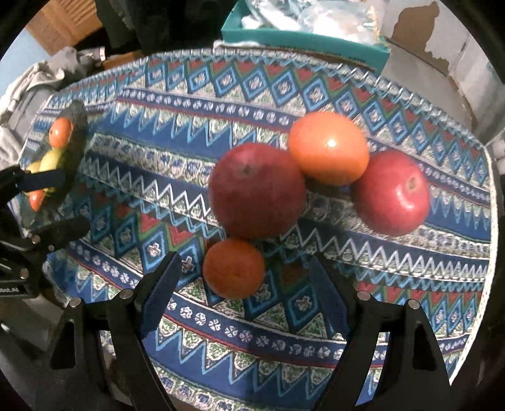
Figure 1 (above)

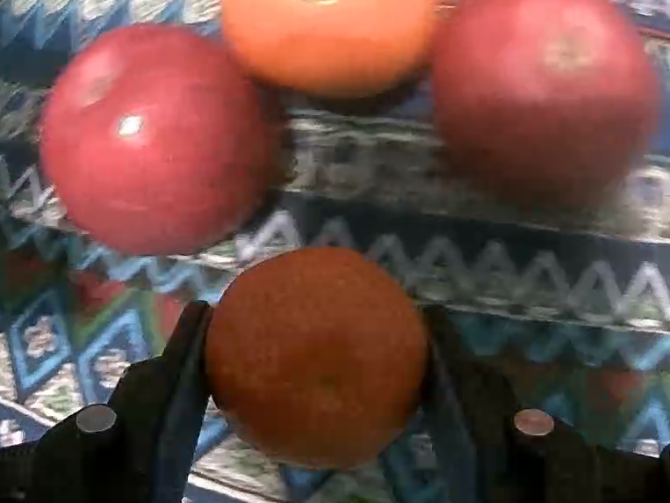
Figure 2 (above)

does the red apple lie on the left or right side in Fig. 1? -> Right.
